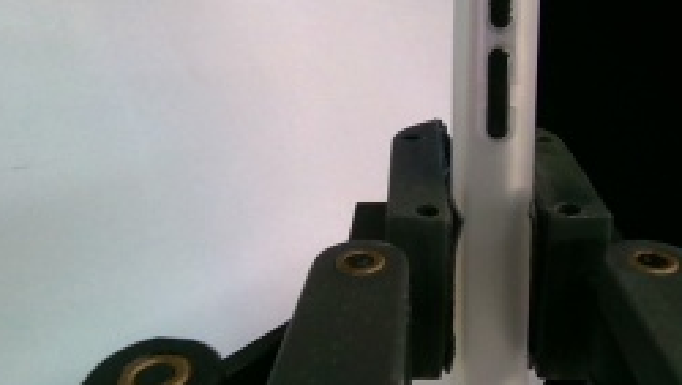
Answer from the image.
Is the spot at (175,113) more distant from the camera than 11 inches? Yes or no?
No.
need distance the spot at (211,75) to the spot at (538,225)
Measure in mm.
183 millimeters.
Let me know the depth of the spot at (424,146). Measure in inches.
4.2 inches.
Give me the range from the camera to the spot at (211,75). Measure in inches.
9.4 inches.
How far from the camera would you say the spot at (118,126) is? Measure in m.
0.197 meters.
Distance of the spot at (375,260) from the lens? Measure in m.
0.076 meters.
